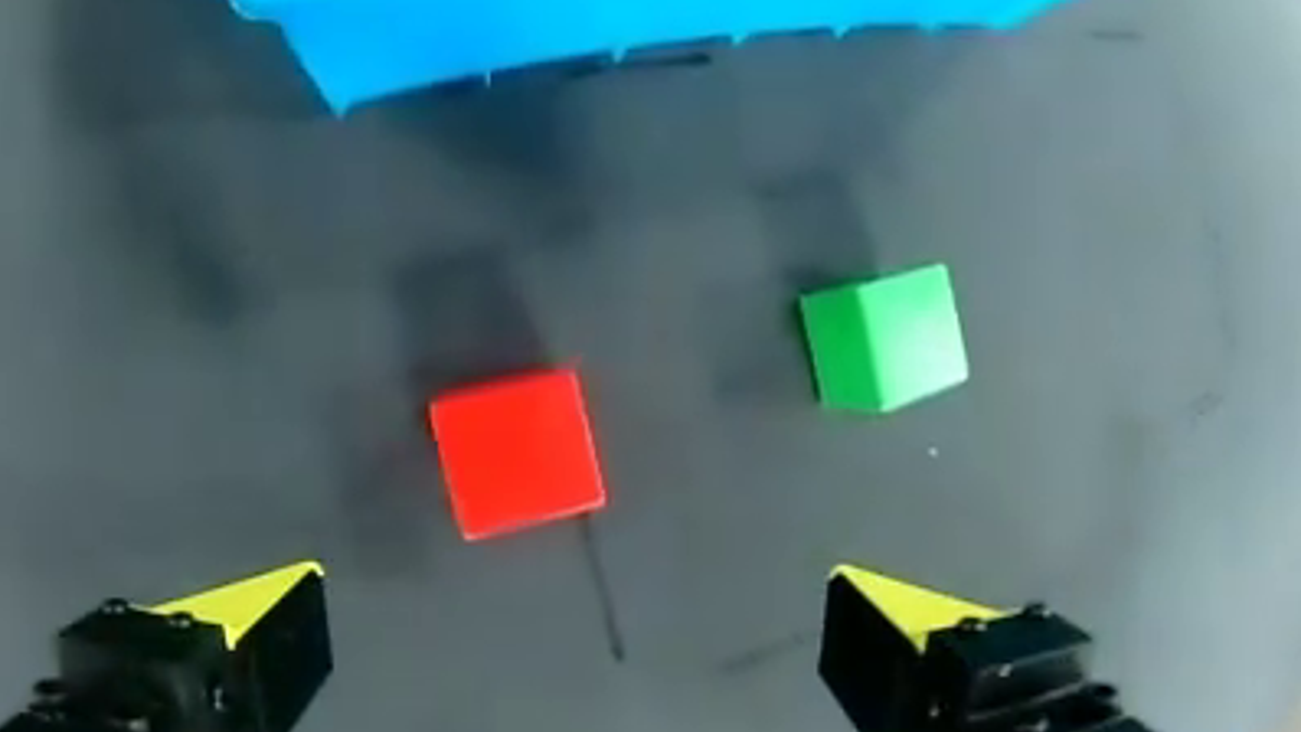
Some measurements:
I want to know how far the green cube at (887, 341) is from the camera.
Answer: From where the picture was taken, the green cube at (887, 341) is about 14.5 cm away.
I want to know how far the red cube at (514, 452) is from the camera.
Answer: From where the picture was taken, the red cube at (514, 452) is about 13.3 cm away.
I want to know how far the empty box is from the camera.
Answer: From where the picture was taken, the empty box is about 12.5 cm away.
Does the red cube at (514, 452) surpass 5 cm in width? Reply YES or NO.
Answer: NO.
